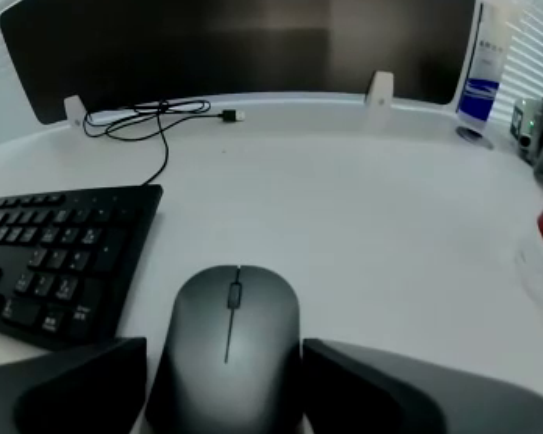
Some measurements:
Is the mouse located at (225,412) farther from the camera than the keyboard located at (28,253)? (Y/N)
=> N.
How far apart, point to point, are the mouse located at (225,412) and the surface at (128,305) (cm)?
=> 8.5 cm.
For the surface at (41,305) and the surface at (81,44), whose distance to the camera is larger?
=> The surface at (81,44).
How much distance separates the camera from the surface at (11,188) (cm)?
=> 19.4 cm.
